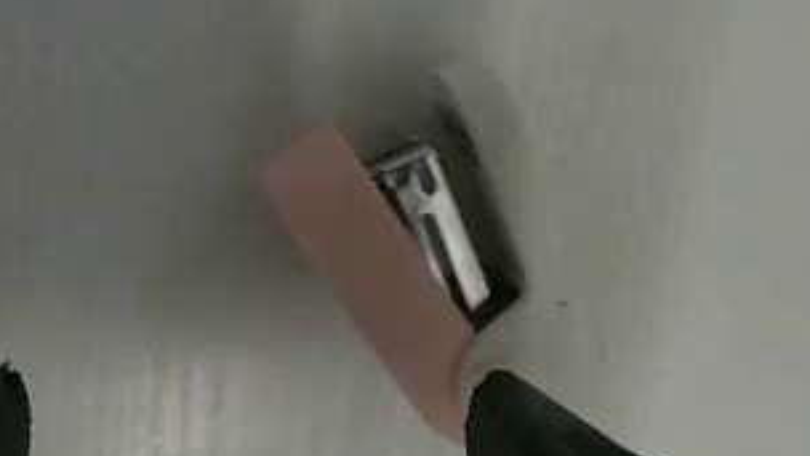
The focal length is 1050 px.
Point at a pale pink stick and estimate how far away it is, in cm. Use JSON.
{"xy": [334, 209], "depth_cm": 17.1}
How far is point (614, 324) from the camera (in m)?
0.20
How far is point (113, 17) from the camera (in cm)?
18.0
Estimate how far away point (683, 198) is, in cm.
19.9
